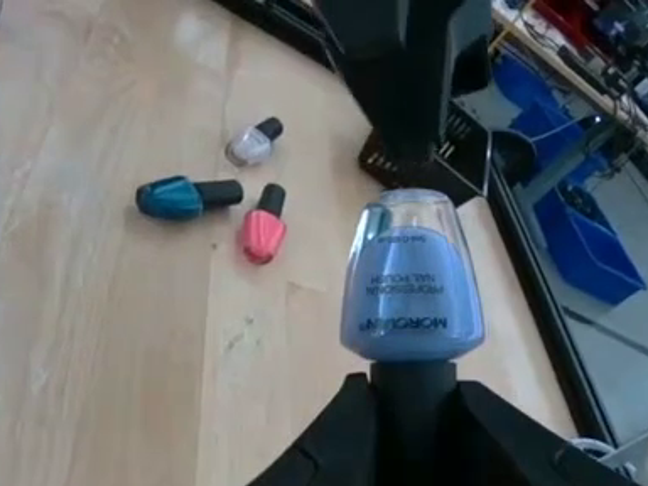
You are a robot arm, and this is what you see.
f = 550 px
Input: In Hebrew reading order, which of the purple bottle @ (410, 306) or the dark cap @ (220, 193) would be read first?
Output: the purple bottle
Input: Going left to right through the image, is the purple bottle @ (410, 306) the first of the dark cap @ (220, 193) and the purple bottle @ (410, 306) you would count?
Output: no
